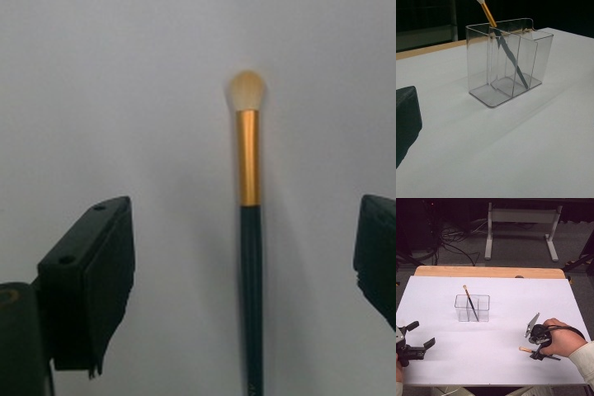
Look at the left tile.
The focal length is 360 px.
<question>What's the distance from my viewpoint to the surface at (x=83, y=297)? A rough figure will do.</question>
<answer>0.07 m</answer>
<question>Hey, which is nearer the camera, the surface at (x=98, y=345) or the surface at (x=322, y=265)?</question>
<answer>The surface at (x=98, y=345)</answer>
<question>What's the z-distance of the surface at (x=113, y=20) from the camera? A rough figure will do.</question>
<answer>0.13 m</answer>
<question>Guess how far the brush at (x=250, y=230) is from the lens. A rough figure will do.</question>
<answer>0.13 m</answer>
